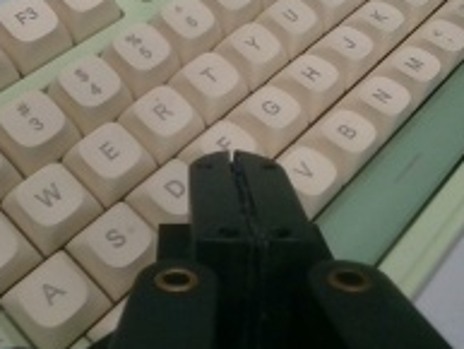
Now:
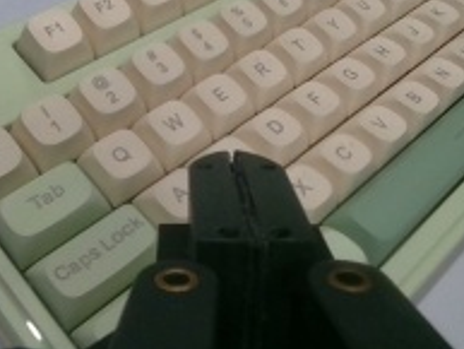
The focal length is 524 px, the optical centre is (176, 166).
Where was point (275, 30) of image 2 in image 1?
[181, 57]
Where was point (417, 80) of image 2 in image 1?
[350, 108]
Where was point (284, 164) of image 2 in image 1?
hidden
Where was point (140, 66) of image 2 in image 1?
[8, 125]
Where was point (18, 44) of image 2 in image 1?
out of view
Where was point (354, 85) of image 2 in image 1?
[274, 123]
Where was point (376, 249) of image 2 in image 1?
hidden
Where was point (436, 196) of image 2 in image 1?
[370, 259]
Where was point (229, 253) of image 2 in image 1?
on the gripper
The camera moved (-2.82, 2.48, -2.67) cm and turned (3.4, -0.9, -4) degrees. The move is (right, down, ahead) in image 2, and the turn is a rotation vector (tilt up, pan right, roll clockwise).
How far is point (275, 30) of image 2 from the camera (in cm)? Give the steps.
Same point in image 1: (181, 57)
Lens distortion: small
Without the rotation = (181, 57) rotated by (-3.4, 0.9, 4) degrees = (196, 90)
Disparity in x = 196 − 275 = -79 px
Pixels from centre = 196 − 176 = 20 px
Depth = (focal length × move right − pixels from centre × move ahead) / disparity = (524 × (-2.82) − 20 × (-2.67)) / (-79) = (-1477.68 − (-53.4)) / (-79) = -1424.28 / (-79) = 18.0 cm
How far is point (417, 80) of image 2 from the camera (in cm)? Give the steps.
Same point in image 1: (350, 108)
Lens distortion: small
Without the rotation = (350, 108) rotated by (-3.4, 0.9, 4) degrees = (361, 152)
Disparity in y = 152 − 80 = 72 px
Pixels from centre = 152 − 166 = -14 px
Depth = (focal length × move down − pixels from centre × move ahead) / disparity = (524 × 2.48 − (-14) × (-2.67)) / 72 = (1299.52 − 37.38) / 72 = 1262.14 / 72 = 17.5 cm
